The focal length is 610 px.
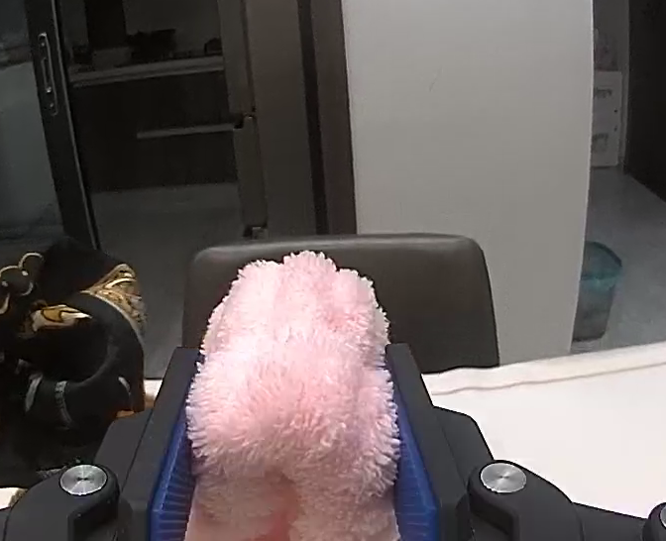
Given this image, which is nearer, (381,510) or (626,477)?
(381,510)

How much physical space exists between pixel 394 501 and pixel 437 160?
1354mm

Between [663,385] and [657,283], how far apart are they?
185.6cm

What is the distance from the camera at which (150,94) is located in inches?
127.48

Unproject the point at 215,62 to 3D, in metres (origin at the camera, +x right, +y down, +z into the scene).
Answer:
(-0.632, -1.120, 3.136)

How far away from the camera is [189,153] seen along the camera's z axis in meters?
3.37

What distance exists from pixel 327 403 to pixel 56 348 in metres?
0.08

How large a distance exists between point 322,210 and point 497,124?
0.48m

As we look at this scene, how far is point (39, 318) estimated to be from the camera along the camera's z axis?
5.61 inches

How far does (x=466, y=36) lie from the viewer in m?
1.27

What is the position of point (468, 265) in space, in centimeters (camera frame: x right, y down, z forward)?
(15.9, -0.5, 71.0)

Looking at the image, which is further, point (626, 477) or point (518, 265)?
point (518, 265)

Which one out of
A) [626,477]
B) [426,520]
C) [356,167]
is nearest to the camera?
[426,520]

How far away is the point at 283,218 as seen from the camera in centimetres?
168.1

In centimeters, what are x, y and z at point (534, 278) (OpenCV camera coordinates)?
(52.5, 3.0, 153.5)

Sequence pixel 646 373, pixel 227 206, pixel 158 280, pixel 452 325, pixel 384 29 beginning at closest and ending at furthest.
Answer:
1. pixel 646 373
2. pixel 452 325
3. pixel 384 29
4. pixel 158 280
5. pixel 227 206

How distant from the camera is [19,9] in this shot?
4.376 feet

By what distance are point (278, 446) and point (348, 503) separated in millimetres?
15

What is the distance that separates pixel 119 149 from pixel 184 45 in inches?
29.19

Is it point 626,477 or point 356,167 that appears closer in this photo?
point 626,477

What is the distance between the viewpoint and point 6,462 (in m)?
0.14

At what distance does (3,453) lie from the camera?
0.14 m

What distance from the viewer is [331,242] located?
74.0 cm
